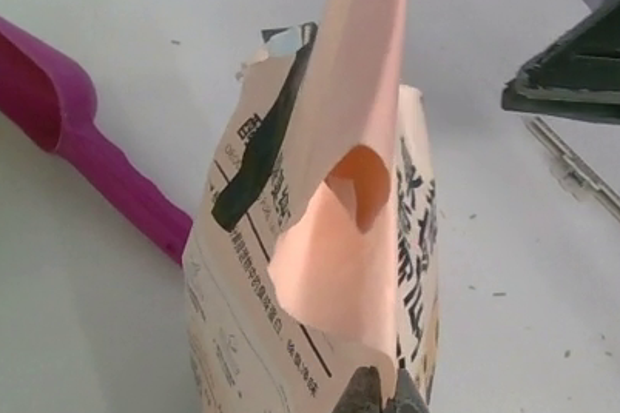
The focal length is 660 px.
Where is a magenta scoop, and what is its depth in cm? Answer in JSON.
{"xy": [30, 80], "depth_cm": 40.3}
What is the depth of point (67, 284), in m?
0.393
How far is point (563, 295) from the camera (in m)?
0.549
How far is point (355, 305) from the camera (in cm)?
12.8
